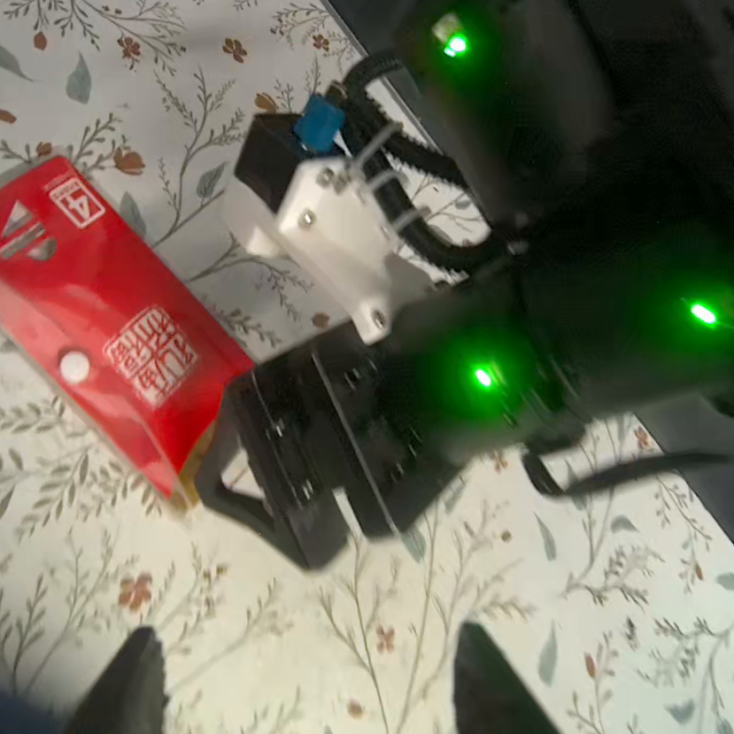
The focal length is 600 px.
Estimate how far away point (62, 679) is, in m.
0.232
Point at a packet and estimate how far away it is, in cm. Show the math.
Pixel: (96, 321)
Edge pixels: (49, 377), (167, 266)
Span in the image = √((167 - 49)² + (377 - 266)²) = 162 px
Physical span ≈ 7.8 cm
Depth = focal length × physical span / span in the image = 600 × 7.8 / 162 = 28.9 cm
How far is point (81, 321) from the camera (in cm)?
27.5
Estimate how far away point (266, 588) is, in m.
0.281
